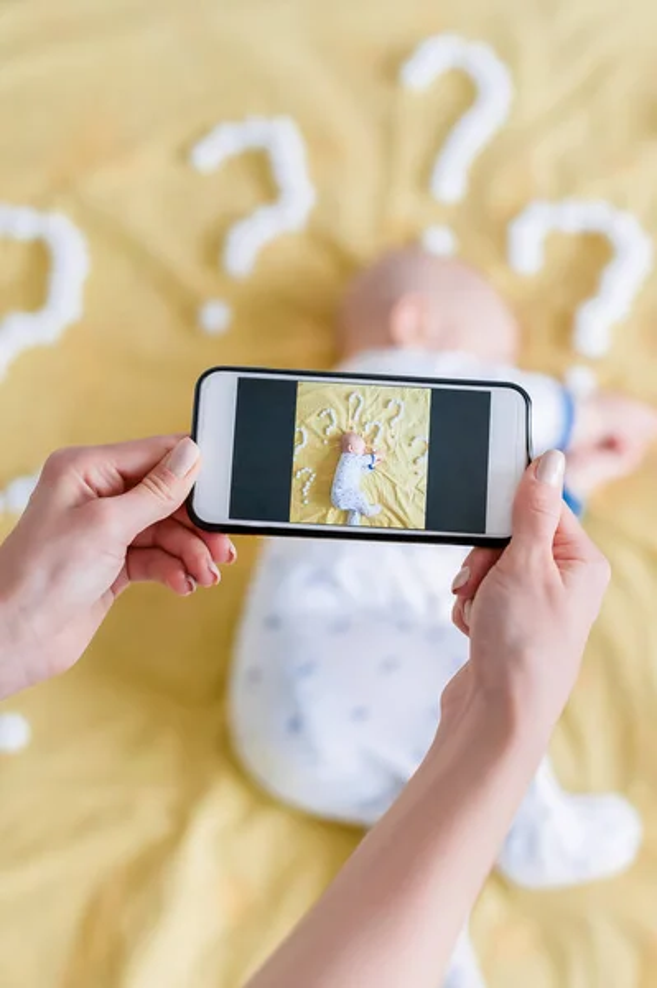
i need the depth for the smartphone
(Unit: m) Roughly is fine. Estimated at 0.67 m.
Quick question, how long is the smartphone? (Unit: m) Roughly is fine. It measures roughly 0.14 m.
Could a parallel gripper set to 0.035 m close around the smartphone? No.
